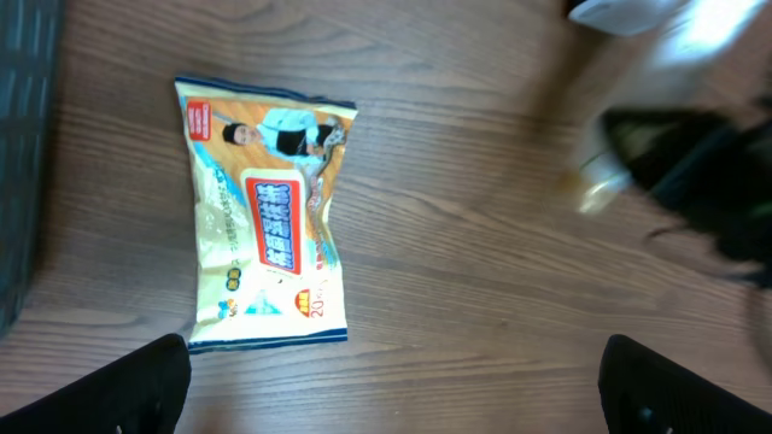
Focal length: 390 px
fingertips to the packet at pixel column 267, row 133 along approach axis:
22 cm
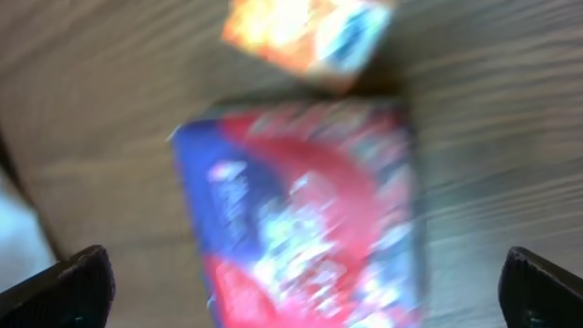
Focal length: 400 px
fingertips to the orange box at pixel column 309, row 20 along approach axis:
14 cm
